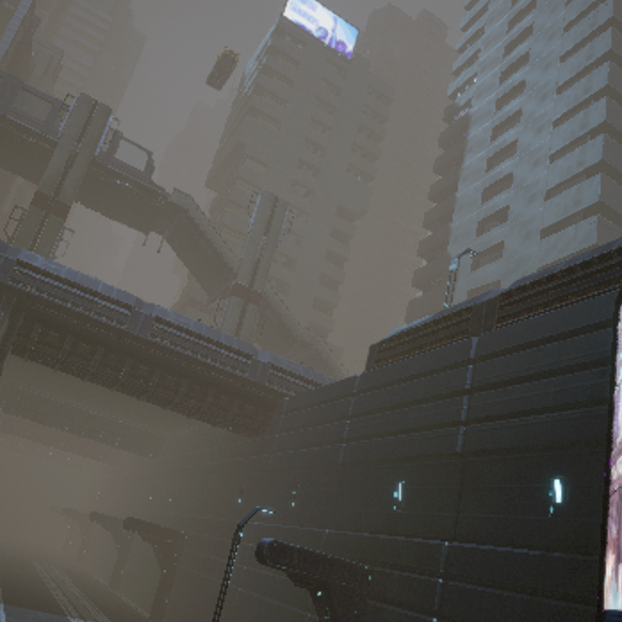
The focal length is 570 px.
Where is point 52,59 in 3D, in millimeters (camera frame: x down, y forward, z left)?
(-30639, 72067, 32183)

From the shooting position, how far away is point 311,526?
21120 millimetres

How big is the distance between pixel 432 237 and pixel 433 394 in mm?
34220

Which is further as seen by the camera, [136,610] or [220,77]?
[220,77]

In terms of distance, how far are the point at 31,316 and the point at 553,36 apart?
143ft

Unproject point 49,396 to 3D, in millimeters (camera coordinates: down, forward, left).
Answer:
(6546, 41369, 19915)

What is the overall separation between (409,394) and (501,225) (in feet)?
89.9

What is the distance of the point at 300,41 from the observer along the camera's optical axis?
7137 cm

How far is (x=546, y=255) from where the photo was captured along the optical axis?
37.3 metres

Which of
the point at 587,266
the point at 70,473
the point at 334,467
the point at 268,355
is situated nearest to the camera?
the point at 587,266

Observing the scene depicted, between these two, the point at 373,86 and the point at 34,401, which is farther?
the point at 373,86

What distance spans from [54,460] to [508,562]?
7051 cm

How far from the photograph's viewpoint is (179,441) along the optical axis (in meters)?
40.3

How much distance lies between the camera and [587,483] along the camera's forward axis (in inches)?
482

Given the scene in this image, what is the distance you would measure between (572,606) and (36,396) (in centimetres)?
3842

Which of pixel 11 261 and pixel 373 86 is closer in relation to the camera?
pixel 11 261

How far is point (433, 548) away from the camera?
1478cm

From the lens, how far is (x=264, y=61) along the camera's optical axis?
2656 inches

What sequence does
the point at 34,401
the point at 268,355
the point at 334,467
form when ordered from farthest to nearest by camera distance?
1. the point at 34,401
2. the point at 268,355
3. the point at 334,467

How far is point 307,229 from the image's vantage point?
209ft

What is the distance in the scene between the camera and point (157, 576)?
33.3m

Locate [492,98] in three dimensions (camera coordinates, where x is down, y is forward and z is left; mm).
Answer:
(-17341, 51133, -14905)

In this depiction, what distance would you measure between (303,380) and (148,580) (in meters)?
18.2
